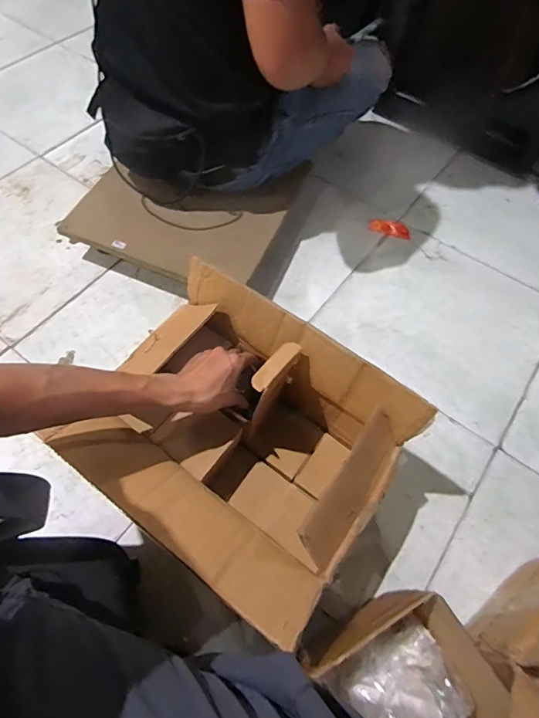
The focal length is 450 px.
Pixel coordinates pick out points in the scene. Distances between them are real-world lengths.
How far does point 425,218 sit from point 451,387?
45.7 cm

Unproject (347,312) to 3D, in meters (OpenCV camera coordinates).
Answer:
(0.154, -0.094, 0.917)

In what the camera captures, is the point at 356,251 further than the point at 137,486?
Yes

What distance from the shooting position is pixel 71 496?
681 millimetres

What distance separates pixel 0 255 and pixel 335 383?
752 millimetres

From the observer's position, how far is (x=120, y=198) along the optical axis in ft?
2.888

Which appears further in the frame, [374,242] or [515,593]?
[374,242]

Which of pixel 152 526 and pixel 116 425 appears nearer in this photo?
pixel 152 526

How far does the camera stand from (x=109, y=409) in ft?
1.557

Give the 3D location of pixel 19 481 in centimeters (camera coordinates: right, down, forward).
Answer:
(-26.8, 13.1, 45.6)

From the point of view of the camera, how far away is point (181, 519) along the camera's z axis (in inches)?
19.72

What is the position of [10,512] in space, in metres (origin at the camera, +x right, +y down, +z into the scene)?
(-0.271, 0.160, 0.444)

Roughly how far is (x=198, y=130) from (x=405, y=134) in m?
0.695

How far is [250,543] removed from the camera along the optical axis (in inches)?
20.39

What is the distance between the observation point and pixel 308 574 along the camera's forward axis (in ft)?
1.713

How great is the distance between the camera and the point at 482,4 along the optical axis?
103.5cm

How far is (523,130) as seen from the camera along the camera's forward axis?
113.0 cm

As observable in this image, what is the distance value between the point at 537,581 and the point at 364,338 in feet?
1.512

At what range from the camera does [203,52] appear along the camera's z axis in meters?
0.659

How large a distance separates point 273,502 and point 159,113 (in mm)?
665

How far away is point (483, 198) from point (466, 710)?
1049 mm

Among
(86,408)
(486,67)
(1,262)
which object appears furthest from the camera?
(486,67)

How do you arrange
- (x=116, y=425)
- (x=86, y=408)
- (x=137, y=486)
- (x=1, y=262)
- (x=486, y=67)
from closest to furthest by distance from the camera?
1. (x=86, y=408)
2. (x=137, y=486)
3. (x=116, y=425)
4. (x=1, y=262)
5. (x=486, y=67)
